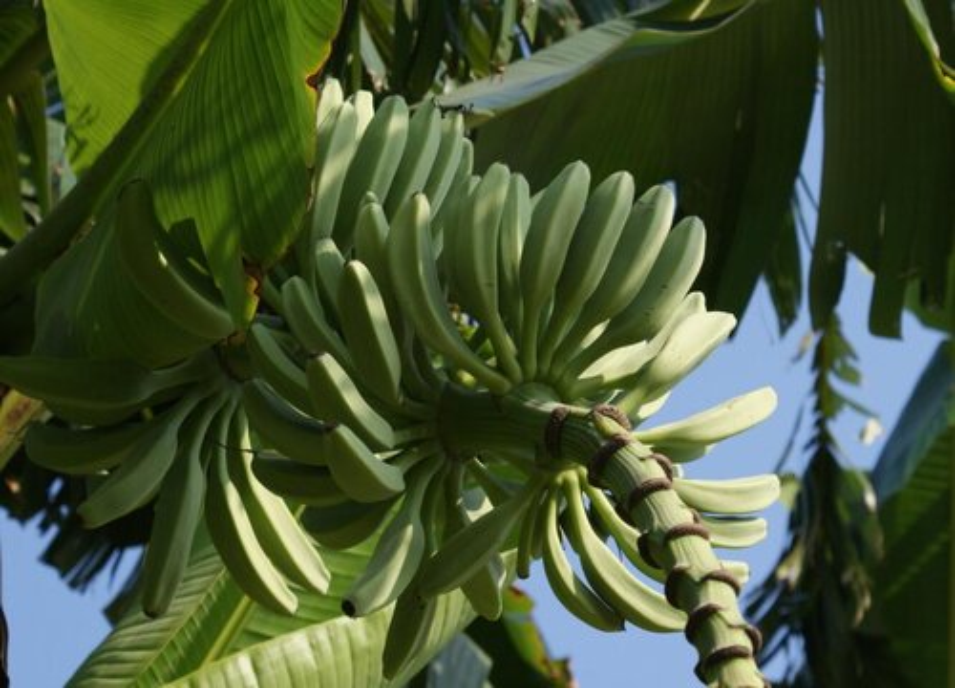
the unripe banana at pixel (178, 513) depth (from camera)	175 cm
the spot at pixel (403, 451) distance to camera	173 cm
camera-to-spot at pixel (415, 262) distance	169 cm
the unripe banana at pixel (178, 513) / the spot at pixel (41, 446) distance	14 cm
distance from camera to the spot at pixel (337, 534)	177 cm
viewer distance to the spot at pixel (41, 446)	183 cm
